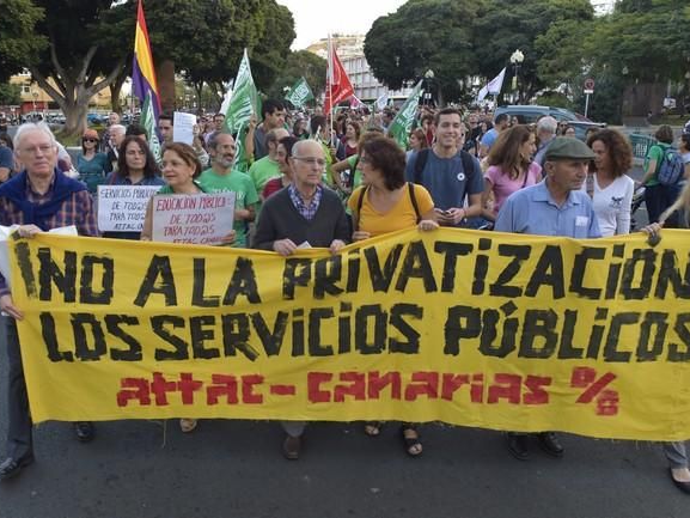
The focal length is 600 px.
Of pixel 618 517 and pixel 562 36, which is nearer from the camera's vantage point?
pixel 618 517

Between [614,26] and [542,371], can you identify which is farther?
[614,26]

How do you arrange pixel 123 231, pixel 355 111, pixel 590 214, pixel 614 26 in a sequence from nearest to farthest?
pixel 590 214, pixel 123 231, pixel 355 111, pixel 614 26

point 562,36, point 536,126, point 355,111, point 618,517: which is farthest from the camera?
point 562,36

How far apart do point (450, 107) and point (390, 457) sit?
2.70m

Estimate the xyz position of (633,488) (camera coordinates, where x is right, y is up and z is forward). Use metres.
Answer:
(1.55, -1.24, 3.24)

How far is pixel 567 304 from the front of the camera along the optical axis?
10.8 feet

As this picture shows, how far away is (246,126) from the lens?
7.31 metres

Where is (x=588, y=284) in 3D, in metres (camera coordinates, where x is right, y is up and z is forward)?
(1.32, -0.14, 3.26)

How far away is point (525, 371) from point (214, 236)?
2123 mm

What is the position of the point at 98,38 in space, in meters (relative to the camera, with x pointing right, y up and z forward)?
(-12.75, 11.39, 31.45)

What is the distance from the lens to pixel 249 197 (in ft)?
15.4

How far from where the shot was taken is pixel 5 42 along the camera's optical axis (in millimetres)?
27026

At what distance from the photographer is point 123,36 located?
3084cm

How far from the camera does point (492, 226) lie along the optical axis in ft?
17.3

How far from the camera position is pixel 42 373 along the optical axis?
3.32 metres

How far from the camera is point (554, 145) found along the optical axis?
11.1 ft

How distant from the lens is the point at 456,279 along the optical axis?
3307mm

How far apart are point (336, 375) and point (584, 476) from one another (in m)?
1.49

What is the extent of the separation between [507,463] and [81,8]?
35.2m

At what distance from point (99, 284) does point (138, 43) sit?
5.02m

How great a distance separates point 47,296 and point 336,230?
63.6 inches

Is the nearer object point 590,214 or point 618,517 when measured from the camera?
point 618,517
